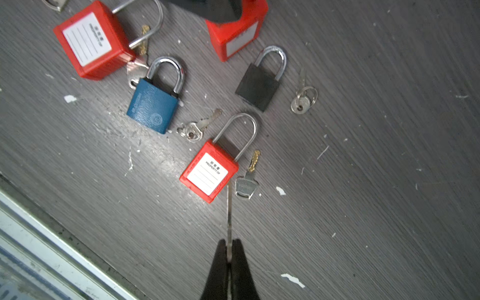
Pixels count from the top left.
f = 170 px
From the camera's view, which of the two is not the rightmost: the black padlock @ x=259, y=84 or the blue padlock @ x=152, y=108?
the blue padlock
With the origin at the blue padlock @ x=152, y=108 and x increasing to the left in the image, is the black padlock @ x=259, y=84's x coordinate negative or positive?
negative
